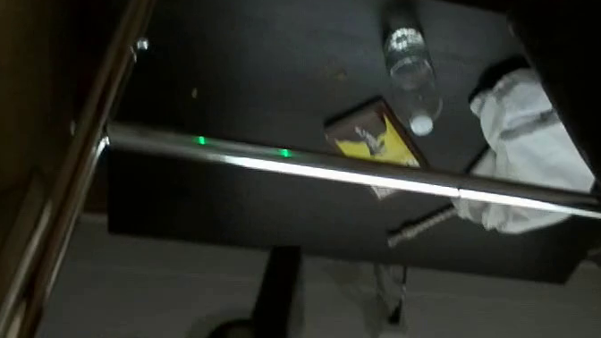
[INFO] lens-to-bottle distance: 82.9 centimeters.
[INFO] lens-to-white cloth @ [533, 156] distance: 100.1 centimeters.
[INFO] object width the bottle: 5.7 centimeters.
